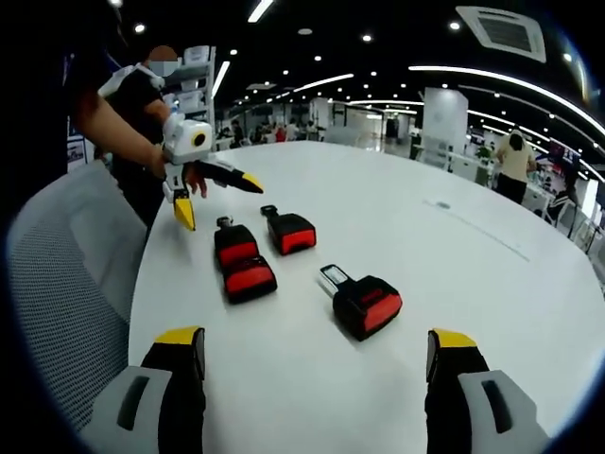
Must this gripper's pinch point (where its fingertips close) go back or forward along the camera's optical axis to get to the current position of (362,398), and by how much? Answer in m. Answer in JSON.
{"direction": "back", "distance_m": 0.021}

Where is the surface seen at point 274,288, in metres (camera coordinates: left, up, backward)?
(0.034, -0.055, -0.194)

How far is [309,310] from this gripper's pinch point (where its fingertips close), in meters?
0.057

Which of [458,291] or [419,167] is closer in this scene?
[458,291]

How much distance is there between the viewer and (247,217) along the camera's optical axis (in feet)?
1.156

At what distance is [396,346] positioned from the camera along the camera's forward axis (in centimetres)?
14.2

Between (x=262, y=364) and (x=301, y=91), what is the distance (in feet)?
22.519

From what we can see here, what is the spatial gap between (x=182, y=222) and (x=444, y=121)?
533.2cm

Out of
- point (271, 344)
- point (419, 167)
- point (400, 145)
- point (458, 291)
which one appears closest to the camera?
point (271, 344)

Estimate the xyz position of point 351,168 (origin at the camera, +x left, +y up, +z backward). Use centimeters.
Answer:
(-15.4, 23.6, -69.1)

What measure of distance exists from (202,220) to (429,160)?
137.37 inches

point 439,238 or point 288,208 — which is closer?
point 439,238

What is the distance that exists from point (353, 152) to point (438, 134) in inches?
169.01

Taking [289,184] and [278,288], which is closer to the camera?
[278,288]

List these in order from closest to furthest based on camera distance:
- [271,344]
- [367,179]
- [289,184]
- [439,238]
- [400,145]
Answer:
1. [271,344]
2. [439,238]
3. [289,184]
4. [367,179]
5. [400,145]

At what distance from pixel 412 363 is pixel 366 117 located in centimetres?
624.3

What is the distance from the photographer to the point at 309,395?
4.32 inches

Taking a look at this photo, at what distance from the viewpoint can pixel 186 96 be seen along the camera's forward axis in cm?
147.9

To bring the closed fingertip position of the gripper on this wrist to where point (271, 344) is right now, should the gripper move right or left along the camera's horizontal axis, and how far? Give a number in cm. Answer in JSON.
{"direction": "left", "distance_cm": 3.5}

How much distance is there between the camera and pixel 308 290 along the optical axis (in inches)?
8.02

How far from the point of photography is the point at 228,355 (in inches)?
5.33

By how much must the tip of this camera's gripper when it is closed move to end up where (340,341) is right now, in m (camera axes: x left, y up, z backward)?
(-0.023, -0.030, -0.025)

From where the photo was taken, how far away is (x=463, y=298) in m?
0.176

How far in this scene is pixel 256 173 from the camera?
0.630m

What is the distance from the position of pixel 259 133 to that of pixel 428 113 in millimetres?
4417

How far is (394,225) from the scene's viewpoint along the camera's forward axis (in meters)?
0.325

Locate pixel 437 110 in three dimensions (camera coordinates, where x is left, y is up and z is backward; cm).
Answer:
(-310.9, 299.7, -342.1)
